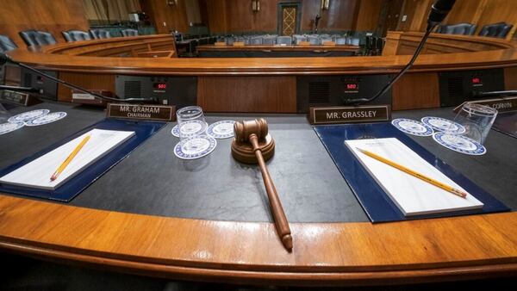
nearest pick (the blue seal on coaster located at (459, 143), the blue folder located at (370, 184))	blue folder
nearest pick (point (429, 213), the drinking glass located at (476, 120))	point (429, 213)
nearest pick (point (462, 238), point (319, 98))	point (462, 238)
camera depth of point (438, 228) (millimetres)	304
